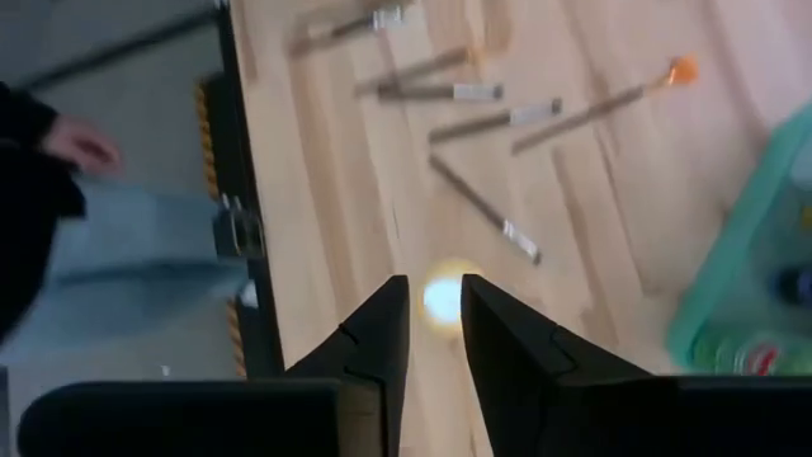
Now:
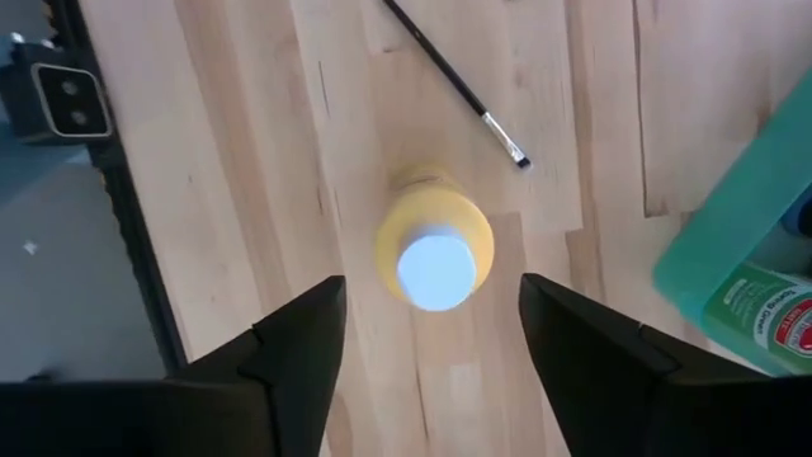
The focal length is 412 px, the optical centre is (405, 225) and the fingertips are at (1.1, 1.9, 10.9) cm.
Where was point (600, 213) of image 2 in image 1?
[607, 295]
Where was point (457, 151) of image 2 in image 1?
[487, 255]
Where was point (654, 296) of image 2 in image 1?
[669, 362]
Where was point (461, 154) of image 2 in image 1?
[490, 257]
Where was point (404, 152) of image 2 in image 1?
[450, 258]
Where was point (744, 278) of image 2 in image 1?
[729, 338]
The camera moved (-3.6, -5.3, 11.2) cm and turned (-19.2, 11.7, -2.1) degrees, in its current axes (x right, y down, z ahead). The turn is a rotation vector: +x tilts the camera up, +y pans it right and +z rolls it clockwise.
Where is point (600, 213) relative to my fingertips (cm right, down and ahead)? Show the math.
In image 1: (607, 295)
Lens distortion: small
Corrected for the turn = (607, 295) rotated by (19.2, -11.7, 2.1) degrees = (510, 161)
Disparity in x = 510 − 600 = -90 px
Pixels from centre = 510 − 405 = 105 px
Depth = (focal length × move right − pixels from centre × move ahead) / disparity = (412 × (-3.6) − 105 × 11.2) / (-90) = (-1483.2 − 1176) / (-90) = -2659.2 / (-90) = 29.5 cm
Right of the camera = (x − centre x) × depth / focal length = (600 − 405) × 29.5 / 412 = 14.0 cm
Down from the camera = (y − centre y) × depth / focal length = (213 − 225) × 29.5 / 412 = -0.9 cm
Offset = (right, down, depth) − fingertips = (14.0, -0.9, 29.5) − (1.1, 1.9, 10.9) = (12.9, -2.8, 18.6) cm
Between the fingers? no
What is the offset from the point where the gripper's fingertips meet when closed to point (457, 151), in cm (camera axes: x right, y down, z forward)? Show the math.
In image 1: (487, 255)
Lens distortion: small
Corrected for the turn = (487, 255) rotated by (19.2, -11.7, 2.1) degrees = (404, 116)
Disparity in x = 404 − 457 = -53 px
Pixels from centre = 404 − 405 = -1 px
Depth = (focal length × move right − pixels from centre × move ahead) / disparity = (412 × (-3.6) − (-1) × 11.2) / (-53) = (-1483.2 − (-11.2)) / (-53) = -1472 / (-53) = 27.8 cm
Right of the camera = (x − centre x) × depth / focal length = (457 − 405) × 27.8 / 412 = 3.5 cm
Down from the camera = (y − centre y) × depth / focal length = (151 − 225) × 27.8 / 412 = -5.0 cm
Offset = (right, down, depth) − fingertips = (3.5, -5.0, 27.8) − (1.1, 1.9, 10.9) = (2.4, -6.9, 16.9) cm
Between the fingers? no
